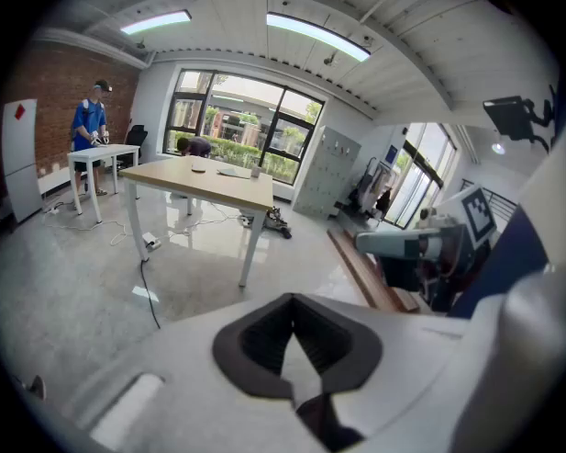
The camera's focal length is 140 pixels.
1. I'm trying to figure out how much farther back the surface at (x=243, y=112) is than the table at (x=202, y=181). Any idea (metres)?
1.77 m.
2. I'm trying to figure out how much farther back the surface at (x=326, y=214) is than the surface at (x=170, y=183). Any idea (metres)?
2.47 m.
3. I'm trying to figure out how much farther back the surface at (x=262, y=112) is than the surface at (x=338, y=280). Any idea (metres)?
1.09 m.
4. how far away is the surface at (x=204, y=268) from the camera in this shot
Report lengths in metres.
1.05 m.
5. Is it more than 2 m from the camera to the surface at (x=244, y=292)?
Nope.
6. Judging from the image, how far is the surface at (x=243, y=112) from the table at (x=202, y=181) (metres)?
2.91 m.
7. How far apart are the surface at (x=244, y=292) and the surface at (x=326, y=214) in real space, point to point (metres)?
2.55 m.
